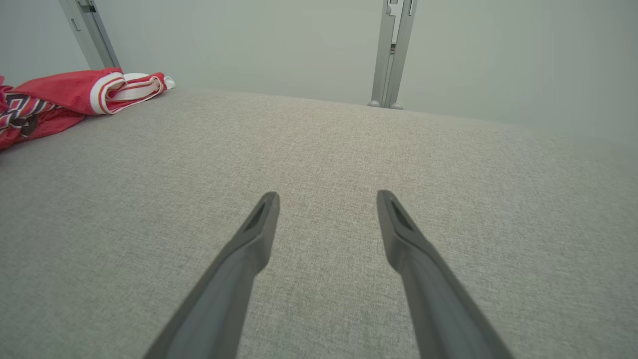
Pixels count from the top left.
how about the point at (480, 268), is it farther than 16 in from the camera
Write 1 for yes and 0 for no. 0
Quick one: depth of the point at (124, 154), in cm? About 27.2 cm.
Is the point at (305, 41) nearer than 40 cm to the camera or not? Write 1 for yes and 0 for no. 0
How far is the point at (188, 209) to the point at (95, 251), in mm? About 71 mm.
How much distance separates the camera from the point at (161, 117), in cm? About 34.3 cm.
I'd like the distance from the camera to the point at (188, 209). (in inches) About 8.2 in.
